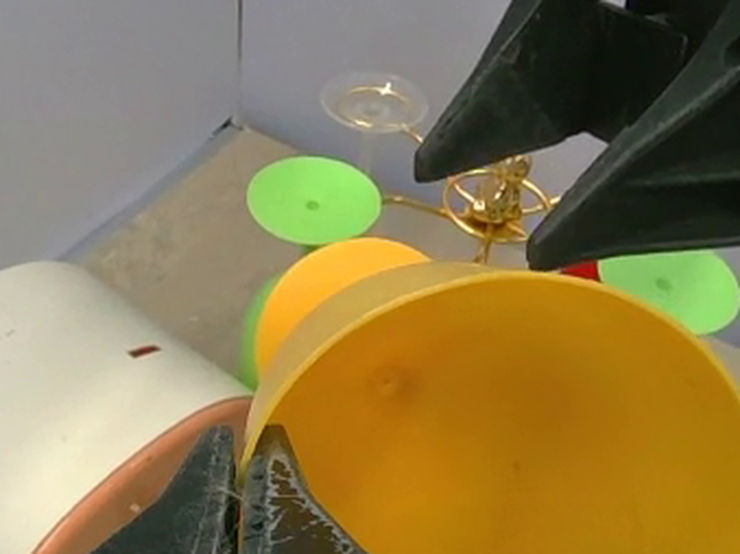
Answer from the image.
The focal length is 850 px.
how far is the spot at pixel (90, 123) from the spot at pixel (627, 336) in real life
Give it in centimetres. 76.2
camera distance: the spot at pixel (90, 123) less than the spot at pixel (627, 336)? nope
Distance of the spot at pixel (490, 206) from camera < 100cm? yep
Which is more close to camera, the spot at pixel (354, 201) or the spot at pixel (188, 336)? spot at pixel (354, 201)
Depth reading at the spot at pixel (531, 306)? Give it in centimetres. 16.6
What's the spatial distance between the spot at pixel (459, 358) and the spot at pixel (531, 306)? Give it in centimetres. 2.9
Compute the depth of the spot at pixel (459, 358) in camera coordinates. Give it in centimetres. 19.0
